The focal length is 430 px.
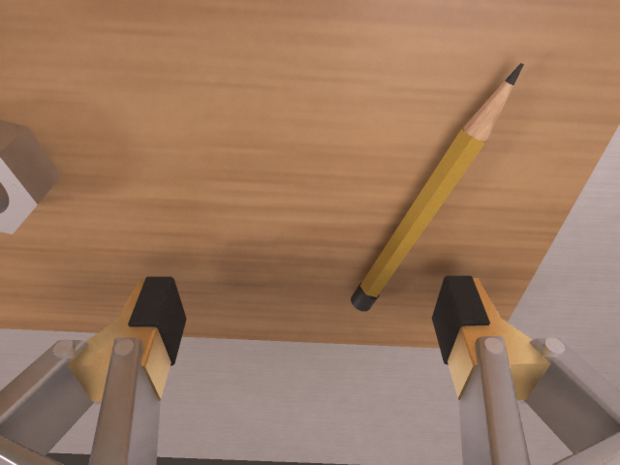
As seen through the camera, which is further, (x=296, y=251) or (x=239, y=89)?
(x=296, y=251)

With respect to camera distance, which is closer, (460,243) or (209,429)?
(460,243)

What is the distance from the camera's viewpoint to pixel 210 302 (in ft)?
0.49

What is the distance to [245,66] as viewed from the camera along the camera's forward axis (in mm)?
97

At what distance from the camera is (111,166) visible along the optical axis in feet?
0.38

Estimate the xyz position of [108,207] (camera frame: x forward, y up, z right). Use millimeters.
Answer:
(124, 7, -59)

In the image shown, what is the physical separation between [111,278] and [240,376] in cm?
7.1

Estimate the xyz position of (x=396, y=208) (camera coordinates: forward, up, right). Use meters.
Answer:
(0.122, 0.007, 0.025)

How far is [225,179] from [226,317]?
6.1 centimetres

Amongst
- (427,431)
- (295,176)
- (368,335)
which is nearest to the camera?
(295,176)

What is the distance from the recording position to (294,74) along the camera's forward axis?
98 mm

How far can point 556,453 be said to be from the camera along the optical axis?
227 millimetres

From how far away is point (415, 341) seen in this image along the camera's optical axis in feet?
0.54

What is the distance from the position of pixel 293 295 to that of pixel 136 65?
0.281 feet

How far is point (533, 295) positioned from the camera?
146 mm

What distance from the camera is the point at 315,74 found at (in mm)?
98

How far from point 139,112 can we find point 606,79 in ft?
0.36

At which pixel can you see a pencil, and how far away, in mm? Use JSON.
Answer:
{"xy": [434, 194], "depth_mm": 110}
